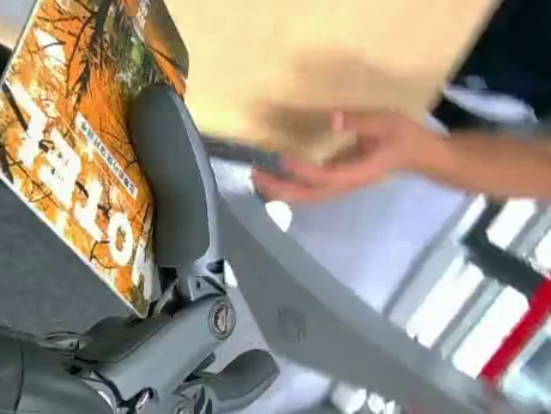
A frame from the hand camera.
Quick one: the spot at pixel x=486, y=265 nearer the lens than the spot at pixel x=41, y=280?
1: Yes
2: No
2: No
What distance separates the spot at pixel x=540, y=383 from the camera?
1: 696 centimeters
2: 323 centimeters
2: 323 centimeters
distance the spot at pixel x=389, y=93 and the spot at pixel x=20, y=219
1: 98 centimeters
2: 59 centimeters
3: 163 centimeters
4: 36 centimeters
1: 98 centimeters
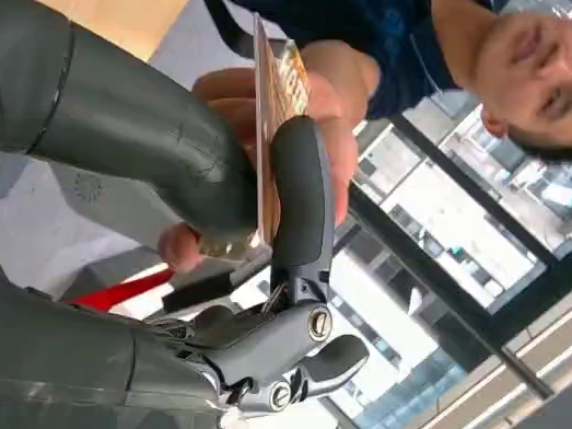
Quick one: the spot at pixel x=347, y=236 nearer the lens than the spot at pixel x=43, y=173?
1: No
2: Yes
1: No
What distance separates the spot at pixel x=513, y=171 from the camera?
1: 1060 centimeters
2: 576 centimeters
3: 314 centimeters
3: 314 centimeters
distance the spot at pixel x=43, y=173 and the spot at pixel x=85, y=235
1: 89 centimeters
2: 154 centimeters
1: 89 centimeters
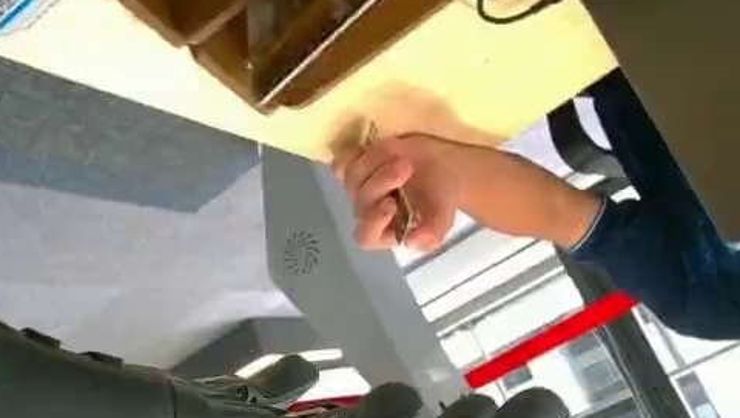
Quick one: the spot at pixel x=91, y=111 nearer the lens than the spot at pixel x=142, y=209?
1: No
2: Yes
2: Yes
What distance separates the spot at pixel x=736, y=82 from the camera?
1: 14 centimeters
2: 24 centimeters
2: 24 centimeters
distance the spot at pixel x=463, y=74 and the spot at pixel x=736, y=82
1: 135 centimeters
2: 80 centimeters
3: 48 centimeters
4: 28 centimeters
4: 28 centimeters
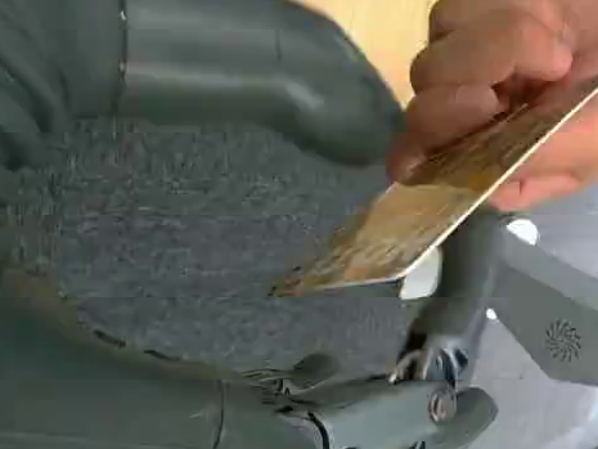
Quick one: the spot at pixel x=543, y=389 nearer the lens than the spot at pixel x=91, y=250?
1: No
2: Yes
1: No
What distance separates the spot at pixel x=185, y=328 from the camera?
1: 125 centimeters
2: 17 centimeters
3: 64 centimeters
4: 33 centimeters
1: 125 centimeters
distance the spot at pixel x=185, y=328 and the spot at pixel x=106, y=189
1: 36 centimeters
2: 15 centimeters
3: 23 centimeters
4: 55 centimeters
1: 36 centimeters
